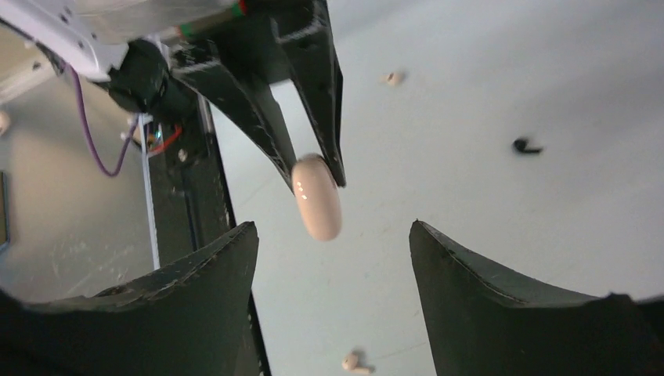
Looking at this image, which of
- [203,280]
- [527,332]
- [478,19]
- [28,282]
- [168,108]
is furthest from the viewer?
[28,282]

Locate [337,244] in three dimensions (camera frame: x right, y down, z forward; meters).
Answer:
(0.004, 0.068, 0.416)

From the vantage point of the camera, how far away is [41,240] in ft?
1.819

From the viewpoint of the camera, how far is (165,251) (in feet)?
1.566

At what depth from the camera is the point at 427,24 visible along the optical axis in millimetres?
477

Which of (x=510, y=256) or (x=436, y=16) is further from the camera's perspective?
(x=436, y=16)

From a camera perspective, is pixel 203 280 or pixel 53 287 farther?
pixel 53 287

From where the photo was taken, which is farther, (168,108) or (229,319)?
(168,108)

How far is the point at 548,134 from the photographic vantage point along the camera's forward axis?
38.7 cm

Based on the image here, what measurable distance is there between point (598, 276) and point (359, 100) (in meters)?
0.339

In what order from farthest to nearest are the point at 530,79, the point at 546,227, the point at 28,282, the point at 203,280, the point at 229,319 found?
the point at 28,282, the point at 530,79, the point at 546,227, the point at 229,319, the point at 203,280

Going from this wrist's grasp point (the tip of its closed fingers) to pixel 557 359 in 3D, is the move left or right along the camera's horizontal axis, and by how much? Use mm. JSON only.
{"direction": "right", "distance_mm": 39}

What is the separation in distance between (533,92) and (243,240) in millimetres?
417

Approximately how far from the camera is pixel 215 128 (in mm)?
527

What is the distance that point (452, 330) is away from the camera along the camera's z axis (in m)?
0.099

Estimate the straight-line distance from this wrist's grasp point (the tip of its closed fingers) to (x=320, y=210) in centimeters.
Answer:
4.5

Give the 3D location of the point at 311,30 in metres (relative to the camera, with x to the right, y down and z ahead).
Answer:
(-0.009, -0.064, 0.135)

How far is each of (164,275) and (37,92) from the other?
85.5cm

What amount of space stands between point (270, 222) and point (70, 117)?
0.492m

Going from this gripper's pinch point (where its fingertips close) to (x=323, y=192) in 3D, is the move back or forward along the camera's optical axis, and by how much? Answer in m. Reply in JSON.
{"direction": "forward", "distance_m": 0.043}

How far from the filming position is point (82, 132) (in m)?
0.611

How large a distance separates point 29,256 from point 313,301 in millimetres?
502

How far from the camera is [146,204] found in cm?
51.5

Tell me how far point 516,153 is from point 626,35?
196mm

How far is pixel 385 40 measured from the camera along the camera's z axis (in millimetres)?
489

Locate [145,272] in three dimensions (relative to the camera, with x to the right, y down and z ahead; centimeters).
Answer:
(-27.0, 11.8, 47.7)

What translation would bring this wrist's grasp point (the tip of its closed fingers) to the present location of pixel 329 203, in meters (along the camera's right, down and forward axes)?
(-0.003, -0.009, 0.045)
